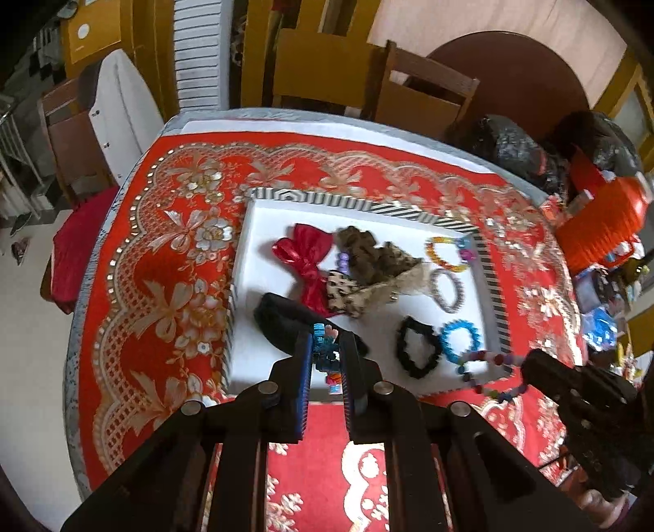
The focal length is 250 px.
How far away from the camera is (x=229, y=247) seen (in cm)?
27.7

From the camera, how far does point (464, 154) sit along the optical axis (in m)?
0.528

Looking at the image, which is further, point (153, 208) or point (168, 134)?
point (168, 134)

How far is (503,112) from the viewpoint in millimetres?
705

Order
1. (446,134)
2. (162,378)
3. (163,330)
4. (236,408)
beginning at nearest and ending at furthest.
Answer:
(236,408)
(162,378)
(163,330)
(446,134)

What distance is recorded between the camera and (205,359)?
0.216 meters

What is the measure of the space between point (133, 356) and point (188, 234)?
0.159 metres

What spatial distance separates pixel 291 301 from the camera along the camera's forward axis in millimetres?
221

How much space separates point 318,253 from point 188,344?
6.67 inches

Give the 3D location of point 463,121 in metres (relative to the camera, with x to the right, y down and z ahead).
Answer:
(0.530, -0.598, 0.742)

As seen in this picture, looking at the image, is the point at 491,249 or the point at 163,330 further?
the point at 491,249

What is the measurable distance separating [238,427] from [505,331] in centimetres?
33.3

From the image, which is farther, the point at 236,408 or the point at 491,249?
the point at 491,249

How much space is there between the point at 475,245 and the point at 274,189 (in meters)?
0.301

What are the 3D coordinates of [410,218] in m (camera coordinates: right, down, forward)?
(0.114, -0.077, 0.327)

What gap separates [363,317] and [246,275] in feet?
0.443

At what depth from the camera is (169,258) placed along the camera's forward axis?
25.3 cm

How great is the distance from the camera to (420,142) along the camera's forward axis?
0.491m

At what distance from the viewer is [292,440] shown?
2.46 inches

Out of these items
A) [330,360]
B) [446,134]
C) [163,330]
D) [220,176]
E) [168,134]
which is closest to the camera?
[330,360]

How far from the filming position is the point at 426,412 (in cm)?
6.9

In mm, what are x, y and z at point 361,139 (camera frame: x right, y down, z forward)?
(65, -261, 433)

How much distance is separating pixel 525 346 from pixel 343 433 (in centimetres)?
32.4
